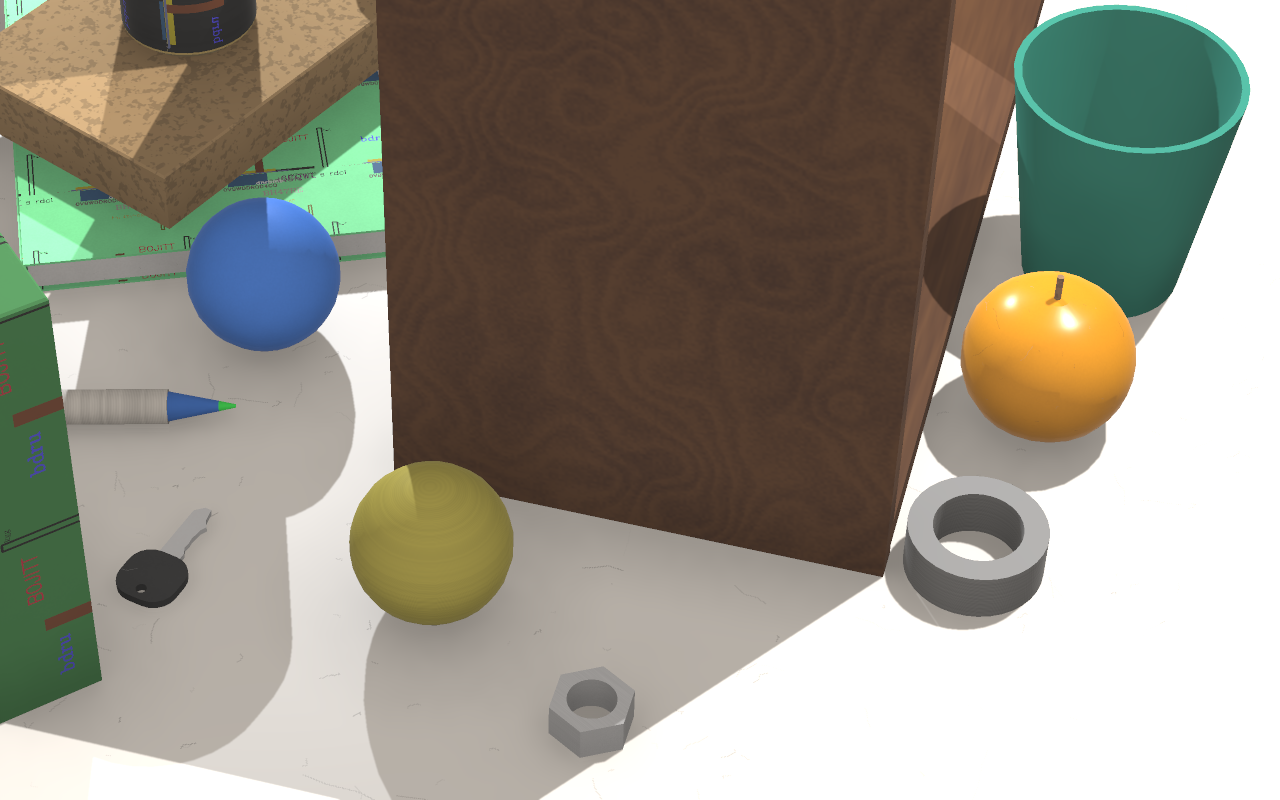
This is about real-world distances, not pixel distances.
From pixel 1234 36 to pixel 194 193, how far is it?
1.459 feet

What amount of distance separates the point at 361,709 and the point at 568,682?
0.071 m

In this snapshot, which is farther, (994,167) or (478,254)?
(994,167)

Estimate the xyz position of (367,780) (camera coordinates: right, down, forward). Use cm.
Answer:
(-9.0, 12.5, 105.3)

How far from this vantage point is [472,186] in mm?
1046

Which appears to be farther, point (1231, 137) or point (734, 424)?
point (1231, 137)

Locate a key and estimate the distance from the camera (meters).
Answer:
[161, 566], 1.114 meters

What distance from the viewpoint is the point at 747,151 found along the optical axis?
3.300 ft

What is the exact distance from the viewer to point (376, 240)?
1.231m

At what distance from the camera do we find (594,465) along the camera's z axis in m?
1.122

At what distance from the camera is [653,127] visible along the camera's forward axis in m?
1.009

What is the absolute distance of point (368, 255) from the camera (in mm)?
1234

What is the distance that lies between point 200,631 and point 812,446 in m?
0.219

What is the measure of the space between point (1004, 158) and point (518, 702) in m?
0.344

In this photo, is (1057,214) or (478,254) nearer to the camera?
(478,254)

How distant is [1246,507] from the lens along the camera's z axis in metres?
1.152

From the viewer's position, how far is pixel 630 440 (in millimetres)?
1109

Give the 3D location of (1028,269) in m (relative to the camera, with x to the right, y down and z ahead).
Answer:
(0.149, -0.050, 1.229)
